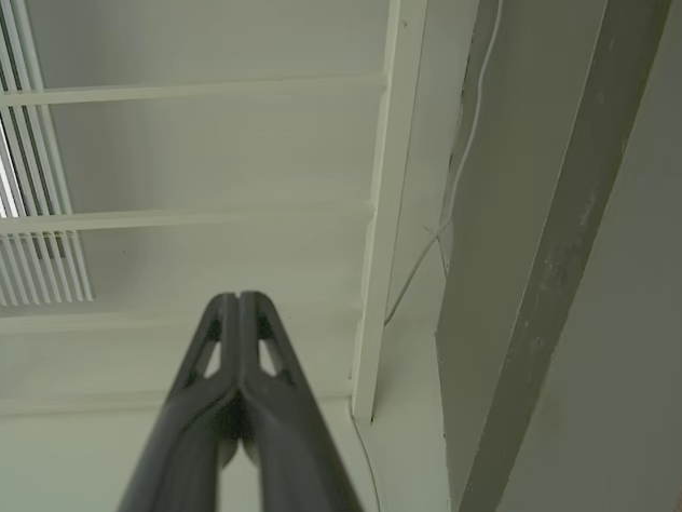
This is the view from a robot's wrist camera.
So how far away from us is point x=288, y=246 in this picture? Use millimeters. 1123 millimeters
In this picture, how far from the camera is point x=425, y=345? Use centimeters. 115.5 centimeters
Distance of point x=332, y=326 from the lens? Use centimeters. 111.9 centimeters
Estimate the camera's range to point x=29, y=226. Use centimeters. 79.5 centimeters
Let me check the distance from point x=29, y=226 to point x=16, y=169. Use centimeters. 11.1 centimeters
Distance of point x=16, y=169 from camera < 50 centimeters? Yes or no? No
